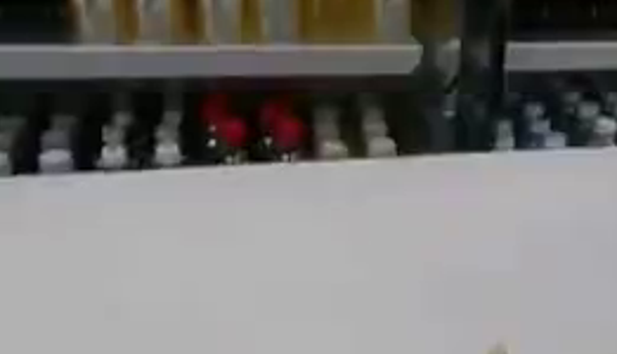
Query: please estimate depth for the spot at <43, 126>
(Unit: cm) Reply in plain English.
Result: Close to 118.4 cm.
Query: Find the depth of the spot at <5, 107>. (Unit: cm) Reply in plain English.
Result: I'd say 121.3 cm.
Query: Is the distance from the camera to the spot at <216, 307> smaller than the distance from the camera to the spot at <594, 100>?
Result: Yes.
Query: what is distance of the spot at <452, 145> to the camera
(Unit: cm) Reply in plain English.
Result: 100.6 cm.
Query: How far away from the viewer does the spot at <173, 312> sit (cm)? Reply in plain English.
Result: I'd estimate 39.5 cm.
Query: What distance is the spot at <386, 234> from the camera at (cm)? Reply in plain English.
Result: The depth is 46.0 cm.
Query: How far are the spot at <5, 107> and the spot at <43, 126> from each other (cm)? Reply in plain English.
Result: 7.2 cm
